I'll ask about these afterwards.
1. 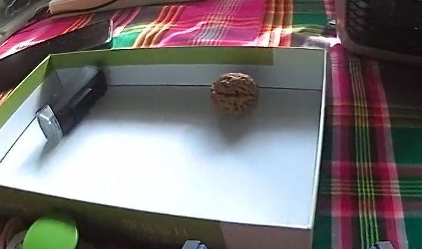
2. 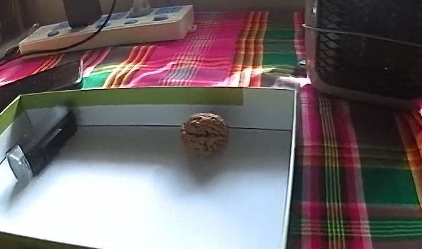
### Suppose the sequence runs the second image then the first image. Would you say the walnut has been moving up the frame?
Yes

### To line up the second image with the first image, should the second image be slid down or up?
Up

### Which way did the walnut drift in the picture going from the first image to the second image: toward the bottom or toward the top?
Toward the bottom

